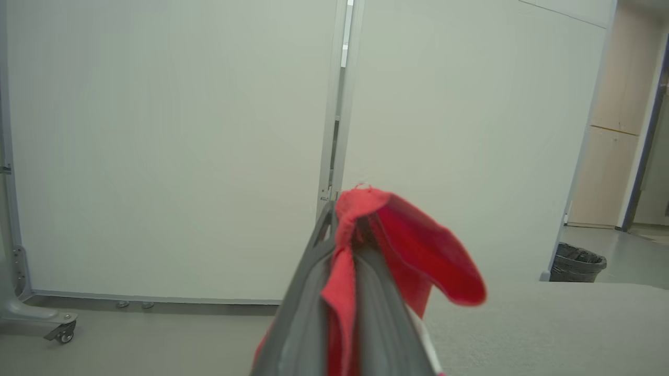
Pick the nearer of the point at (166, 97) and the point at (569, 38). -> The point at (166, 97)
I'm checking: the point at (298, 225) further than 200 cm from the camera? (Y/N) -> N
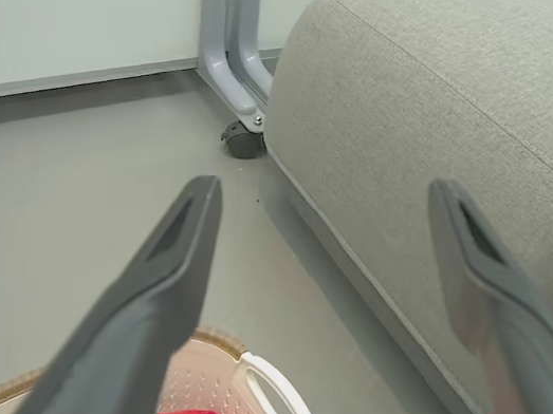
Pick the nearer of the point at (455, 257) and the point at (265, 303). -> The point at (455, 257)
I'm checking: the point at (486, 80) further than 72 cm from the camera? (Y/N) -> N
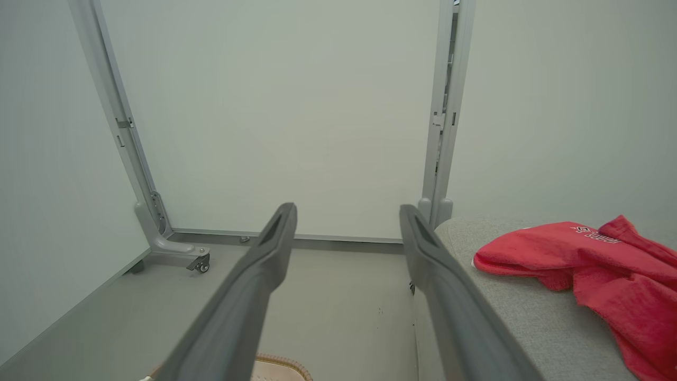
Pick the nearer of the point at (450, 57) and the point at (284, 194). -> The point at (450, 57)
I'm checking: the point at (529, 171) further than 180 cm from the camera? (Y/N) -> N
